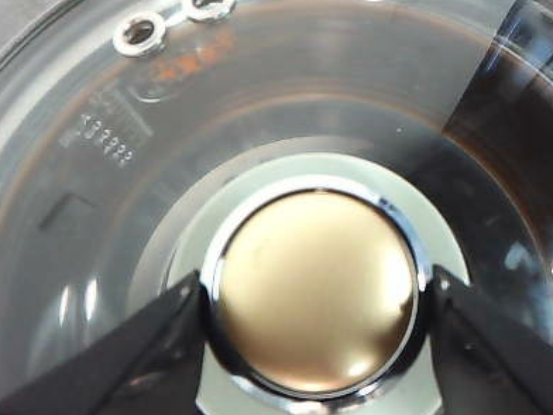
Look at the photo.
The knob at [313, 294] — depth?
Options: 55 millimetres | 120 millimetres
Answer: 120 millimetres
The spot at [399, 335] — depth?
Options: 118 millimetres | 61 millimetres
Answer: 118 millimetres
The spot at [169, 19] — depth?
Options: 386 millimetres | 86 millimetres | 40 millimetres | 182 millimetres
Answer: 182 millimetres
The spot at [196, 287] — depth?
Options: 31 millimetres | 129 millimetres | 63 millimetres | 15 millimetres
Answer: 129 millimetres
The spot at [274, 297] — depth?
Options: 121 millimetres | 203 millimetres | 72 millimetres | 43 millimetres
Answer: 121 millimetres
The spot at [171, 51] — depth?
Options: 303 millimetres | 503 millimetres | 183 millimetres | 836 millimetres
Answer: 183 millimetres
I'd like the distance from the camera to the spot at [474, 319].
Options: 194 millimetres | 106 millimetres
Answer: 106 millimetres
